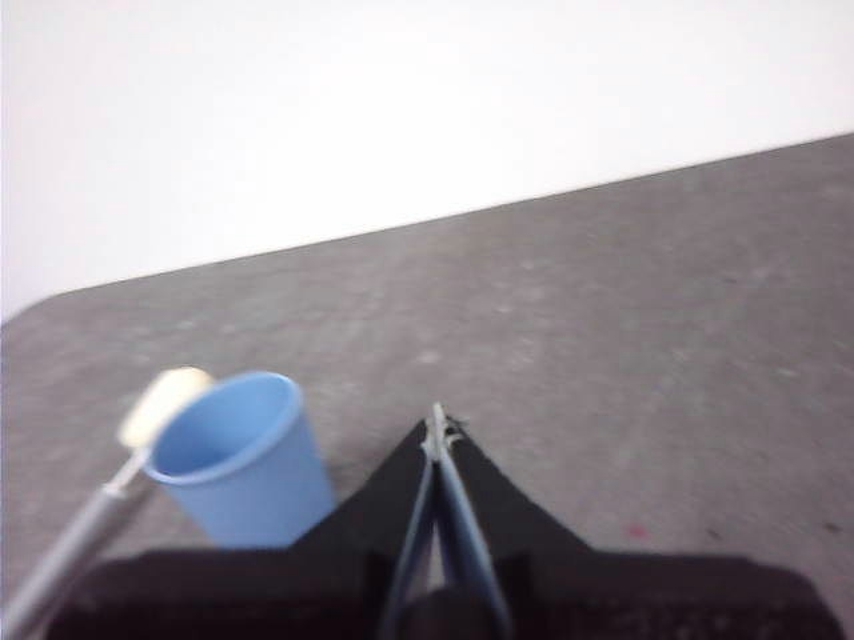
Query: Which horizontal direction in the frame should the gripper slide to get away from the light blue ribbed cup at (268, 492)?
Result: right
Query: For the light blue ribbed cup at (268, 492) to end up at the brush handle at (96, 523), does it shift right or left?
Result: left
Query: The brush handle at (96, 523) is fixed. To meet it, should the light blue ribbed cup at (268, 492) go farther from the camera or closer to the camera? Reply with one of those two words.
Result: farther
Query: Approaching the brush handle at (96, 523): gripper down or up in the image?
Result: down
